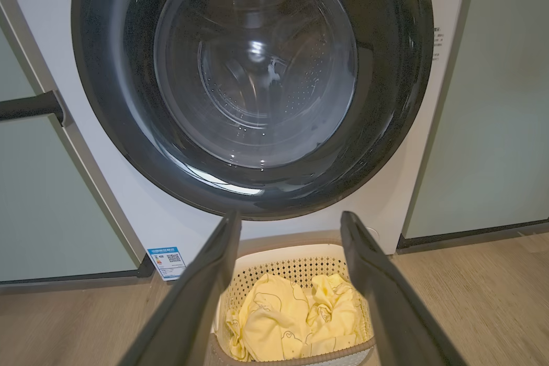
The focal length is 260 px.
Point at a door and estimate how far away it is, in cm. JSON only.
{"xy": [115, 131], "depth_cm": 36.6}
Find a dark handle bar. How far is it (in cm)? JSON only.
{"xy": [11, 107], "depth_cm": 36.6}
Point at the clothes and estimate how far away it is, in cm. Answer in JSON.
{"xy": [293, 320], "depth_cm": 47.3}
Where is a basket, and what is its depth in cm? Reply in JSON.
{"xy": [298, 361], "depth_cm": 36.6}
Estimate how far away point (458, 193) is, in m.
0.56
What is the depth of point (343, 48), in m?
0.36
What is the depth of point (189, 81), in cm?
39.1
